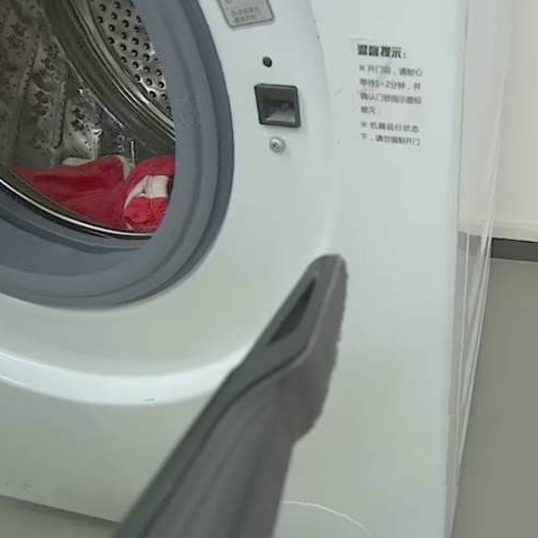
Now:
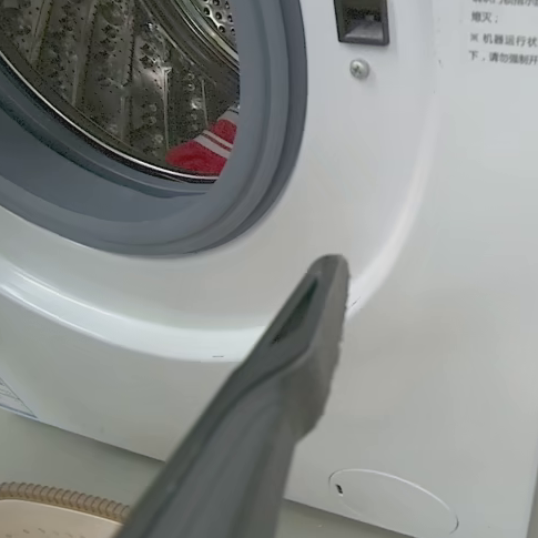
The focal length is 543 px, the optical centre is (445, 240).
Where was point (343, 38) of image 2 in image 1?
[263, 121]
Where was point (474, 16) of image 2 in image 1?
[362, 109]
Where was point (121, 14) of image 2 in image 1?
[53, 80]
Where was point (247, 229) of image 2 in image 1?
[178, 279]
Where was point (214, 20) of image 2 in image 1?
[145, 86]
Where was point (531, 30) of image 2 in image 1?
[405, 120]
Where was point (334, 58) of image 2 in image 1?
[256, 135]
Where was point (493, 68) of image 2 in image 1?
[379, 146]
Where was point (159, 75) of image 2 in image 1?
[89, 138]
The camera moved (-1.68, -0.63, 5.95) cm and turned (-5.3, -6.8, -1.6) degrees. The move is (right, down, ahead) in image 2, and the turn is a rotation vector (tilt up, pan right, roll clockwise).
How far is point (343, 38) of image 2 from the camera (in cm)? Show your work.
Same point in image 1: (263, 121)
Lens distortion: small
Corrected for the turn = (263, 121) rotated by (5.3, 6.8, 1.6) degrees = (333, 68)
Parallax in y = 68 - 38 = 30 px
Pixels from centre = 68 - 240 = -172 px
Depth = (focal length · move down - pixels from centre · move ahead) / parallax = (543 · (-0.63) - (-172) · 5.95) / 30 = (-342.09 - (-1023.4)) / 30 = 681.31 / 30 = 22.7 cm
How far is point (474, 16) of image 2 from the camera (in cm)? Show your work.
Same point in image 1: (362, 109)
Lens distortion: small
Corrected for the turn = (362, 109) rotated by (5.3, 6.8, 1.6) degrees = (430, 55)
Parallax in x = 430 - 474 = -44 px
Pixels from centre = 430 - 445 = -15 px
Depth = (focal length · move right - pixels from centre · move ahead) / parallax = (543 · (-1.68) - (-15) · 5.95) / (-44) = (-912.24 - (-89.25)) / (-44) = -822.99 / (-44) = 18.7 cm
